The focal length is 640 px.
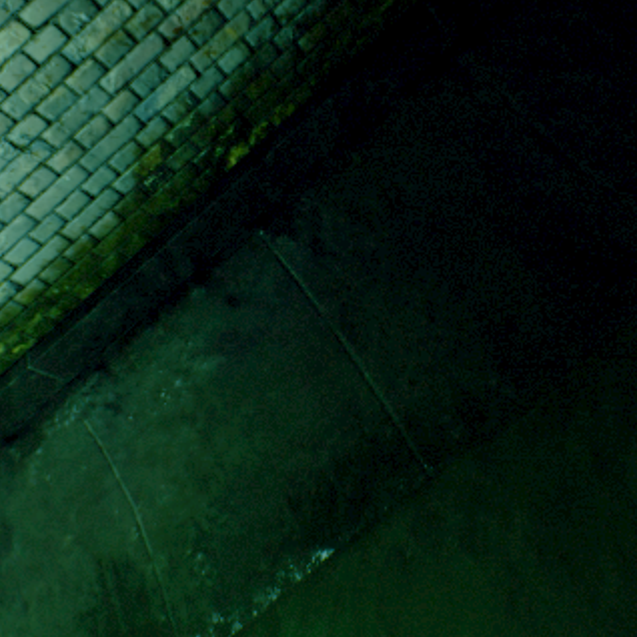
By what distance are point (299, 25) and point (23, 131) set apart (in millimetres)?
1191

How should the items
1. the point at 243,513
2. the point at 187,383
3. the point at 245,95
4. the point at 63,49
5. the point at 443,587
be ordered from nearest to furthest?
the point at 63,49
the point at 443,587
the point at 245,95
the point at 243,513
the point at 187,383

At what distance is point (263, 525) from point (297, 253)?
3.82 ft

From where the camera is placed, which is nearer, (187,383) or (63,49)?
(63,49)

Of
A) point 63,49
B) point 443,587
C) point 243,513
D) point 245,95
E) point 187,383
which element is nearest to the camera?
point 63,49

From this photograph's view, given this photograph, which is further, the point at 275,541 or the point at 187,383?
the point at 187,383

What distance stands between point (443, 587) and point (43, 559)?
6.37 feet

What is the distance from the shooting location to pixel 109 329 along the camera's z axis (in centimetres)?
320

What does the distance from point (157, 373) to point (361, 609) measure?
1.36 metres

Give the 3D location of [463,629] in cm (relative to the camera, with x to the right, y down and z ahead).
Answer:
(51, 105, 240)

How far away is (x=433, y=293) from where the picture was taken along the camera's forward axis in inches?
108

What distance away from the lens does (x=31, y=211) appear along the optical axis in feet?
8.81

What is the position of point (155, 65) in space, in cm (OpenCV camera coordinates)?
(-65, -102, 244)

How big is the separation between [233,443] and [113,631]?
0.93m

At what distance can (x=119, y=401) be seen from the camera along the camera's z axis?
3215 mm

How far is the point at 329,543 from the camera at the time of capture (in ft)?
8.70

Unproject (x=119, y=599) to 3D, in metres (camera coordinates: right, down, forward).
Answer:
(-0.87, 1.20, 3.06)

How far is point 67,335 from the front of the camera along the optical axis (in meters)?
3.11

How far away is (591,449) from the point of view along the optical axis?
2.37 metres

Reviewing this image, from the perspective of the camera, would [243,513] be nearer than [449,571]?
No

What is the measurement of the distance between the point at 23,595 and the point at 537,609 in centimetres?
238

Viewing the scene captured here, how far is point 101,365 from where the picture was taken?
325cm

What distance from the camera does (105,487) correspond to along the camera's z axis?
3.22 m
